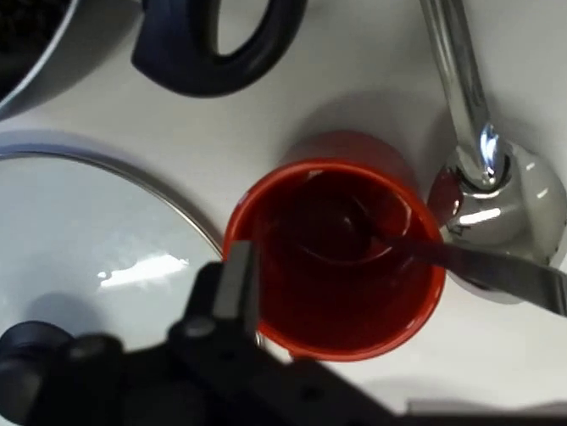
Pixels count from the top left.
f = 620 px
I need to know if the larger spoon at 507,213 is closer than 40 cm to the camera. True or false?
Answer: True.
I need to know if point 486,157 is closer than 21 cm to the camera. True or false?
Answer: False.
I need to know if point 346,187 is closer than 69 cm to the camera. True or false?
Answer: True.
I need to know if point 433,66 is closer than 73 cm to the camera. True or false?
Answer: True.
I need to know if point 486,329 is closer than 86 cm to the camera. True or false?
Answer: True.
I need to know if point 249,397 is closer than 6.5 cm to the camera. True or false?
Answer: False.
